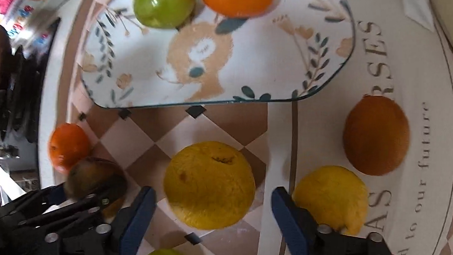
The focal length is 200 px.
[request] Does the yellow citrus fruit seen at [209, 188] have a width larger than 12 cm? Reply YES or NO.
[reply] NO
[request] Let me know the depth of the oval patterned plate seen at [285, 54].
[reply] Approximately 14 cm.
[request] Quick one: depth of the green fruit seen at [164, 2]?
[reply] 13 cm, roughly.
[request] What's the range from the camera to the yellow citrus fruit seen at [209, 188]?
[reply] 10 cm or so.
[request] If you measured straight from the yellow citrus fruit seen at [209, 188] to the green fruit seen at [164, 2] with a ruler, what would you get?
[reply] It comes to 14 cm.
